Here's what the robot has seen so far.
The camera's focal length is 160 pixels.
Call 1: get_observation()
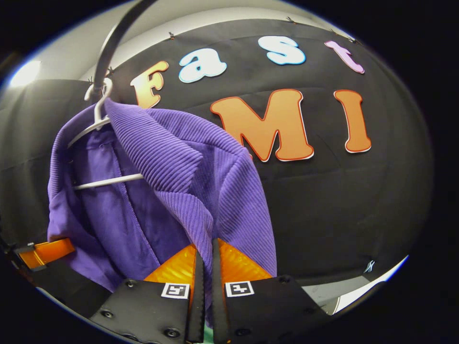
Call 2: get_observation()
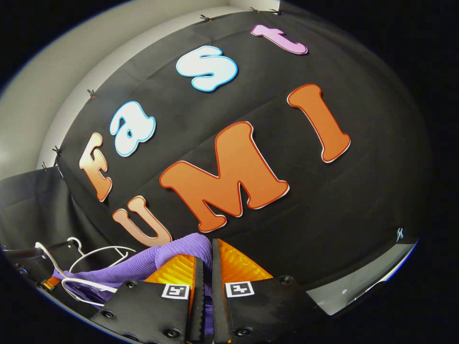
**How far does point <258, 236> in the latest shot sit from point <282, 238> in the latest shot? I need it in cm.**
10.9 cm

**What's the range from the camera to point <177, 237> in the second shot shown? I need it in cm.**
56.9 cm

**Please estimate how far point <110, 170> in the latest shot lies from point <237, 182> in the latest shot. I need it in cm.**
56.8 cm

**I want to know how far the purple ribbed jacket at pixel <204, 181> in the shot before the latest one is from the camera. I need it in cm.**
16.2 cm

